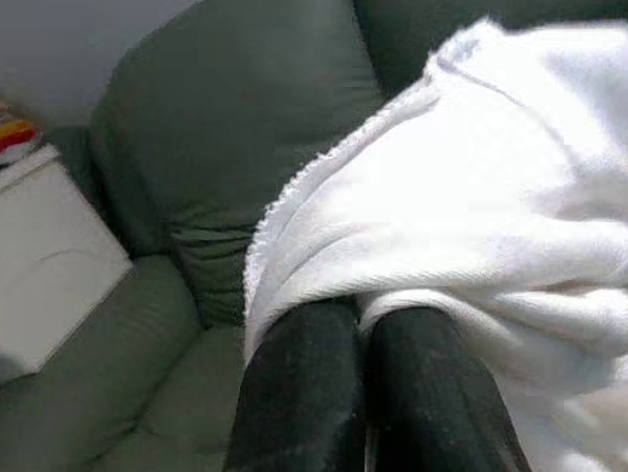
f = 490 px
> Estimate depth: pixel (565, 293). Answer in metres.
0.091 m
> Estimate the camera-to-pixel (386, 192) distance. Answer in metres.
0.093 m
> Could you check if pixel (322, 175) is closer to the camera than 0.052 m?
No
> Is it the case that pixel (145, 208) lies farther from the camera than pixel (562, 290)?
Yes
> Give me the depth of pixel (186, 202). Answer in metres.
0.881 m
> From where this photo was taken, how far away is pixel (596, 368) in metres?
0.099 m
